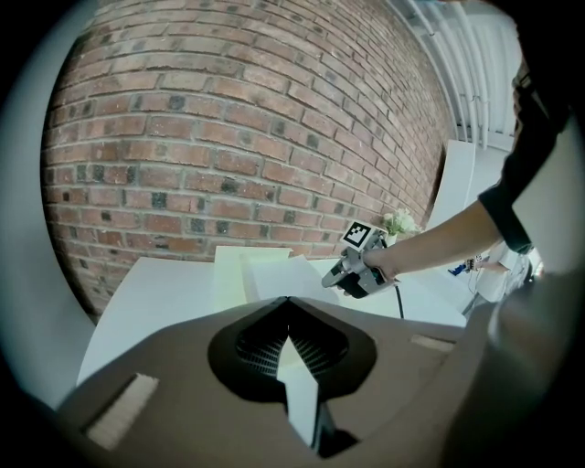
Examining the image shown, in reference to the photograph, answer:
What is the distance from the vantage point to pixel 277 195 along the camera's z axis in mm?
386

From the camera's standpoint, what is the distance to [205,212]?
12.76 inches

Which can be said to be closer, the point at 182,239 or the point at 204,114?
the point at 204,114

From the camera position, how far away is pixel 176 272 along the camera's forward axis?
29.6 centimetres

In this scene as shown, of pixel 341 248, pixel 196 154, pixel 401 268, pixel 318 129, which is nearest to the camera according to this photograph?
pixel 401 268

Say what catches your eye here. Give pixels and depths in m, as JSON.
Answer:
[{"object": "sheet", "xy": [284, 277], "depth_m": 0.412}]

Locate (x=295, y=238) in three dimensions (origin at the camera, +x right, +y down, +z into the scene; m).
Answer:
(0.019, 0.022, 0.476)

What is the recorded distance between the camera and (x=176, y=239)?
0.32 metres

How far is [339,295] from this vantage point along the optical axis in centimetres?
38.5

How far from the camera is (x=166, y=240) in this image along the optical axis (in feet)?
1.00

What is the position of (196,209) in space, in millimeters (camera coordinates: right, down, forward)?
(-241, -57, 312)

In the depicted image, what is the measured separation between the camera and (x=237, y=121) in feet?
0.87

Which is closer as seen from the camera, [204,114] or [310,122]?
[204,114]

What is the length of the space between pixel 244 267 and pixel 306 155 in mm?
378

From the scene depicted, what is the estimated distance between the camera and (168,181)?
0.838ft

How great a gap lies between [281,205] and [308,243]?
0.19m

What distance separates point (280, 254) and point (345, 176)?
0.36 metres

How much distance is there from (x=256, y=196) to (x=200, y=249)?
0.22 m
